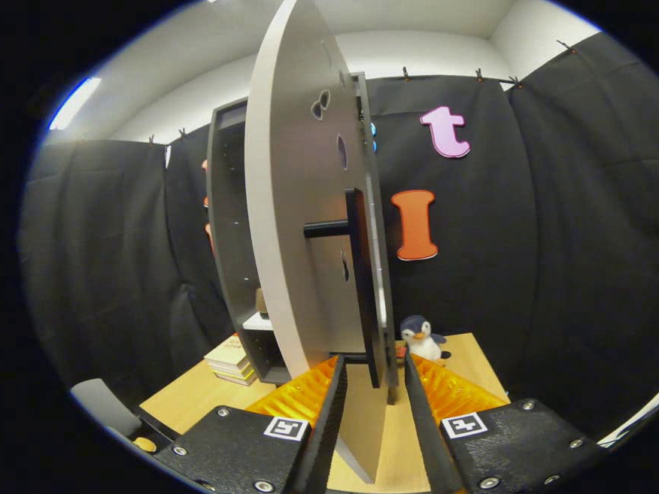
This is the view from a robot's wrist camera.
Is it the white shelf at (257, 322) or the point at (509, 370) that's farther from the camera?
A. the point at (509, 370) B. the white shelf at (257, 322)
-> A.
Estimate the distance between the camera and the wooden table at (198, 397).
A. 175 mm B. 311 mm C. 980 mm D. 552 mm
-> D.
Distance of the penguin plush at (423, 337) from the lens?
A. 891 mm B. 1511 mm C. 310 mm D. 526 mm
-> D.
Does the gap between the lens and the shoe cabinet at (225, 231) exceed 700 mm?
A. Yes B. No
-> B.
